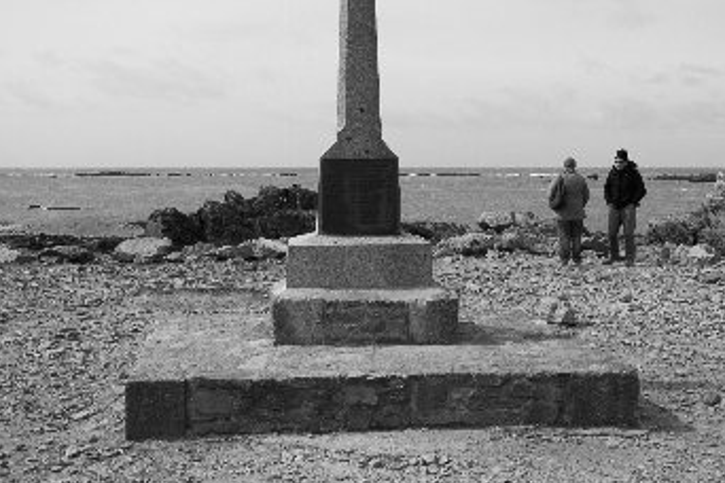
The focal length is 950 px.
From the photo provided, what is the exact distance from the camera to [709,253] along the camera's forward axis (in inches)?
666

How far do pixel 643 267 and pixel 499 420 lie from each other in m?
9.61

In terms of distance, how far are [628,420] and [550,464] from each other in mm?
1026

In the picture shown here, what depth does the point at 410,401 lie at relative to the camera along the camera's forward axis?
6.07 metres

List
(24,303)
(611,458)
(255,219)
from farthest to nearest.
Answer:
(255,219), (24,303), (611,458)

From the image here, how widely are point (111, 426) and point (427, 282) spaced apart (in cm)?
268

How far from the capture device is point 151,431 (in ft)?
19.7

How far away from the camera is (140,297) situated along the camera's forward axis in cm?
1239

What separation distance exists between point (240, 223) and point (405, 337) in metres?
17.7

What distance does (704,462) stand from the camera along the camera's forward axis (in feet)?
17.5

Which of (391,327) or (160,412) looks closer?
(160,412)

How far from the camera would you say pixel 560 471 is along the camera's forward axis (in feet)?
17.2

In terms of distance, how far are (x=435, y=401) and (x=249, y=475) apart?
1.39 metres

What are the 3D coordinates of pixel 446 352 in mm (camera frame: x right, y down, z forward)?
(592, 784, 6701)

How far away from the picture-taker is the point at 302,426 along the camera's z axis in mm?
6024

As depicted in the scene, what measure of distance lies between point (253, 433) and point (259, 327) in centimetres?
201

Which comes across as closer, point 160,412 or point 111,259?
point 160,412

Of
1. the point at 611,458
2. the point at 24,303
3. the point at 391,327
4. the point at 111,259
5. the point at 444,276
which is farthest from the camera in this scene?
the point at 111,259

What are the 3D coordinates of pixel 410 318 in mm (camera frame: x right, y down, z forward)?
(363, 586, 7199)

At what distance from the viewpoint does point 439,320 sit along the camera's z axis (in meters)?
7.18

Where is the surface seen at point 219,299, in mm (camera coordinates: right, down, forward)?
(-1839, 748, 12245)

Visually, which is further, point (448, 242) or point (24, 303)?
point (448, 242)

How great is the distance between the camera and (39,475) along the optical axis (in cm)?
542
